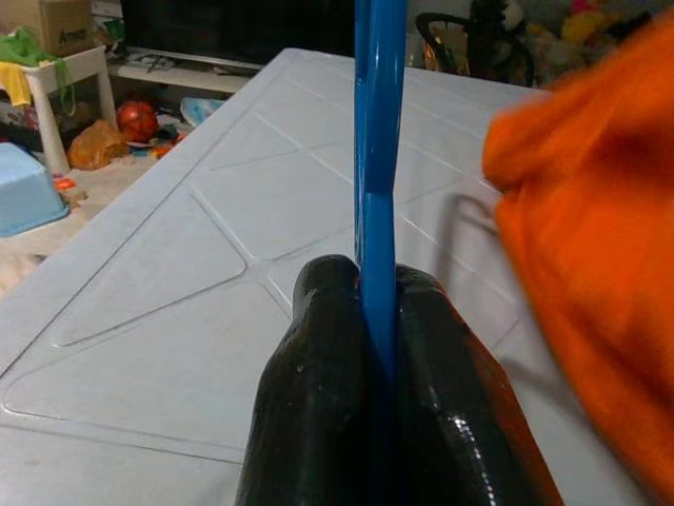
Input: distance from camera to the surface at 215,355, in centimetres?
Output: ~17.7 centimetres
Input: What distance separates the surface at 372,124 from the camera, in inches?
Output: ~3.1 inches
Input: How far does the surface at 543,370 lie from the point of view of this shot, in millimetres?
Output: ~199 millimetres
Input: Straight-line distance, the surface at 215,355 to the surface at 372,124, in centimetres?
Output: ~13.3 centimetres
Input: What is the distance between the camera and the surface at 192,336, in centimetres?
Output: ~18.4 centimetres
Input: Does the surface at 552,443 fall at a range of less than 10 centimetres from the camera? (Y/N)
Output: N
